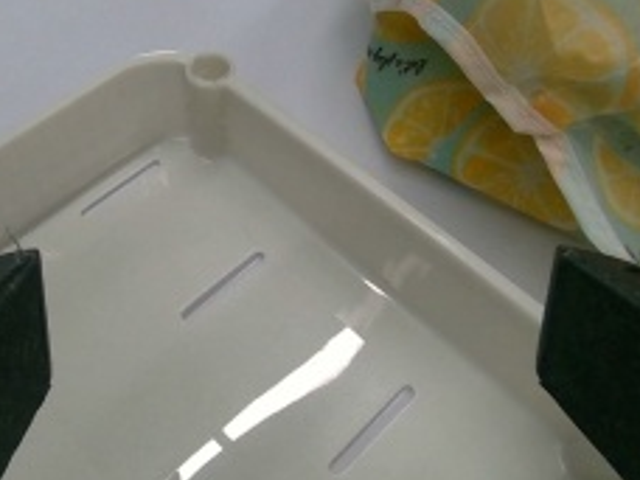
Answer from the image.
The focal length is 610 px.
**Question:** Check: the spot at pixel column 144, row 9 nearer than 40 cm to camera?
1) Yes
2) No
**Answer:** 1

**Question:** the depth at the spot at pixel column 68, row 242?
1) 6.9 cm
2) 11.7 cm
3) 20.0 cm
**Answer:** 3

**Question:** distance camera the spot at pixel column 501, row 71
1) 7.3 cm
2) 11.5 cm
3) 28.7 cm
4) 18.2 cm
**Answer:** 4

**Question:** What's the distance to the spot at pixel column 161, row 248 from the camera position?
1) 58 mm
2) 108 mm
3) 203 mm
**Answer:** 3

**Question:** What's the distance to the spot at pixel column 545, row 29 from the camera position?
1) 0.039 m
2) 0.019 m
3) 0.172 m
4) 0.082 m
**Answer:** 3

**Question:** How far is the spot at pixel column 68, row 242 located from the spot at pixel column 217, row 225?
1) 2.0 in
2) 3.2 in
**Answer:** 1

